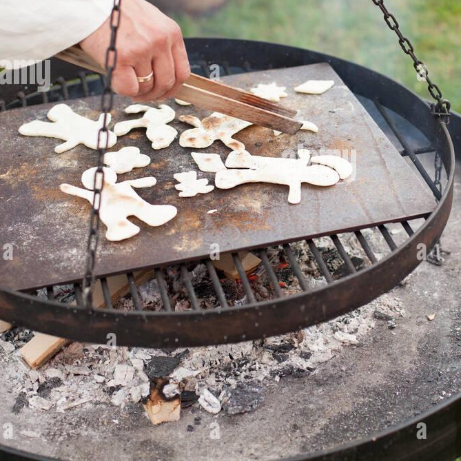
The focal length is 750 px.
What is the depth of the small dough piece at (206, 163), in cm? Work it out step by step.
Endpoints: (191, 153), (226, 168)
Actual size ≈ 12.1 cm
Apparent size = √((226 − 191)² + (168 − 153)²) = 38 px
Distance = focal length × actual size ÷ apparent size = 750 × 12.1 ÷ 38 = 238.8 cm
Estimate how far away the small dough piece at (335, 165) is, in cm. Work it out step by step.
Endpoints: (313, 156), (349, 176)
Actual size ≈ 13.0 cm
Apparent size = √((349 − 313)² + (176 − 156)²) = 41 px
Distance = focal length × actual size ÷ apparent size = 750 × 13.0 ÷ 41 = 237.8 cm
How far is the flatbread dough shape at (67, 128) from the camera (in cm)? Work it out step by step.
Endpoints: (18, 128), (116, 139)
Actual size ≈ 33.3 cm
Apparent size = √((116 − 18)² + (139 − 128)²) = 99 px
Distance = focal length × actual size ÷ apparent size = 750 × 33.3 ÷ 99 = 252.3 cm
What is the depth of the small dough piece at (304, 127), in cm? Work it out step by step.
Endpoints: (272, 131), (317, 127)
Actual size ≈ 15.5 cm
Apparent size = √((317 − 272)² + (131 − 127)²) = 45 px
Distance = focal length × actual size ÷ apparent size = 750 × 15.5 ÷ 45 = 258.3 cm
